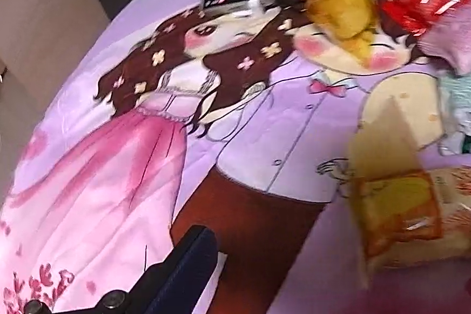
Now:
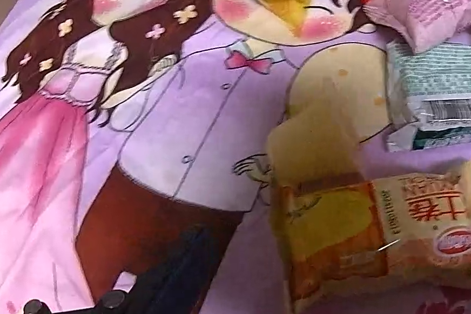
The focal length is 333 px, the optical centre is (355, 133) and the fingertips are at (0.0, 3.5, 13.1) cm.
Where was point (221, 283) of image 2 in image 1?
[303, 260]
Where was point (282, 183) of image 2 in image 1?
[358, 177]
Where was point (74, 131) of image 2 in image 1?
[173, 141]
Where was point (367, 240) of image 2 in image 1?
[427, 212]
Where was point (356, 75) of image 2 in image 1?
[415, 97]
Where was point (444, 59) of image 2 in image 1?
out of view
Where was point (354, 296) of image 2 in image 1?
[416, 266]
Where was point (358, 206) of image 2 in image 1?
[418, 187]
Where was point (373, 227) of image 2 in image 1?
[431, 203]
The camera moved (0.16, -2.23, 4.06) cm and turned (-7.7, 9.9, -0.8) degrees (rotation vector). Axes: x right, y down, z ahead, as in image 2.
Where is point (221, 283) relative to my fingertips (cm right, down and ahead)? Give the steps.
In image 1: (303, 260)
Lens distortion: too large to triangulate
Estimated depth ≈ 12.8 cm
Right of the camera ≈ -6.0 cm
Down from the camera ≈ 6.6 cm
From the fingertips = (right, down, depth) - fingertips = (-6.0, 6.6, 12.8) - (0.0, 3.5, 13.1) = (-6.0, 3.1, -0.3) cm
Is that point where the fingertips would close? no
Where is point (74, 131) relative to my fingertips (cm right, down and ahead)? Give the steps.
In image 1: (173, 141)
Lens distortion: significant, but it mostly cancels in the depth
With the camera's turn undone = (173, 141) rotated by (7.7, -9.9, 0.8) degrees = (88, 91)
Parallax in y = 91 - 131 = -40 px
Pixels from centre = 91 - 133 = -42 px
Depth = (focal length * move down - pixels from centre * move ahead) / parallax = (333 * (-2.23) - (-42) * 4.06) / (-40) = (-742.59 - (-170.52)) / (-40) = -572.07 / (-40) = 14.3 cm
Right of the camera ≈ -16.4 cm
Down from the camera ≈ -0.1 cm
From the fingertips = (right, down, depth) - fingertips = (-16.4, -0.1, 14.3) - (0.0, 3.5, 13.1) = (-16.4, -3.6, 1.2) cm
Is that point where the fingertips would close? no
